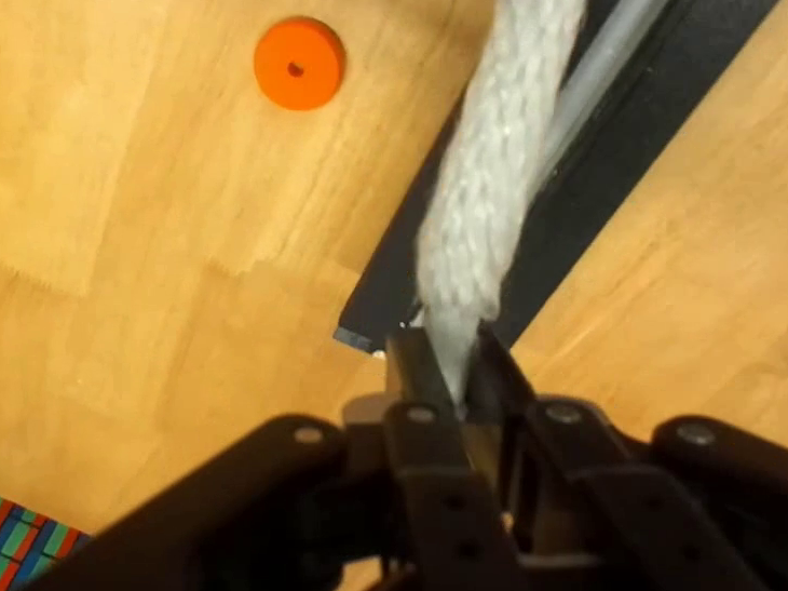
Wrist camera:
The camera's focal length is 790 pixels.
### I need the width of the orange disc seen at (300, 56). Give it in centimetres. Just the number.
3.7

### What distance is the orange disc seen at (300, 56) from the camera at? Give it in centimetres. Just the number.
32.0

